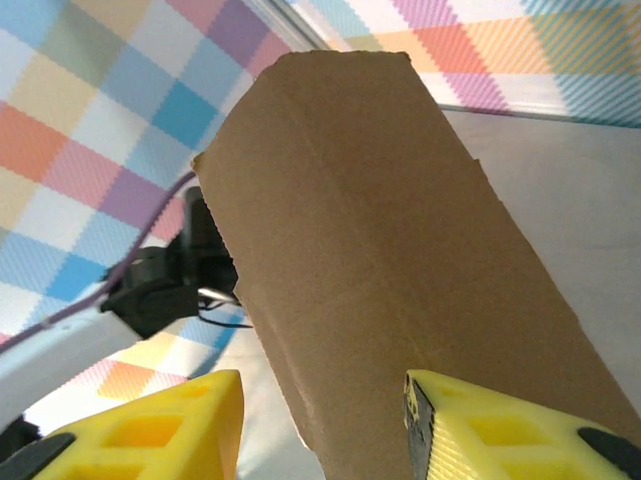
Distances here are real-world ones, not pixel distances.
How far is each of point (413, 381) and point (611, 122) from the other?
541mm

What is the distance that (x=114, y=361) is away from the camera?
781 millimetres

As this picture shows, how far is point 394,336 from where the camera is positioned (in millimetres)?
128

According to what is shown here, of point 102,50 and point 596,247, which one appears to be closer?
point 596,247

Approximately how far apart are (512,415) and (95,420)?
0.073 metres

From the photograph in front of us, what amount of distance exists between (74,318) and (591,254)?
20.81 inches

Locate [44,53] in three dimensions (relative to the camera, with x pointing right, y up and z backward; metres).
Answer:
(-0.399, 0.270, -0.565)

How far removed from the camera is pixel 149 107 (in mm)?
659

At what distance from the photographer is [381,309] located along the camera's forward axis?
0.427 ft

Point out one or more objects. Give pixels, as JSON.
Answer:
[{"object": "panel", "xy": [370, 249]}]

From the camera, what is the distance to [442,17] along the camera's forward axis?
1.611 ft

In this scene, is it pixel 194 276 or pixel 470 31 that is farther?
pixel 470 31

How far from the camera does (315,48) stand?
0.747 meters

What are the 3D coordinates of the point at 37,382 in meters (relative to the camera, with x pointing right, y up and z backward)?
(-0.261, -0.132, -0.360)

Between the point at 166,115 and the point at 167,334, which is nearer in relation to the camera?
the point at 166,115

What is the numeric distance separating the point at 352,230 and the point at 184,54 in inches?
25.66

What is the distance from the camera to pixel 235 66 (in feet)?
2.320

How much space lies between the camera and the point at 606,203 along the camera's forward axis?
0.439 m
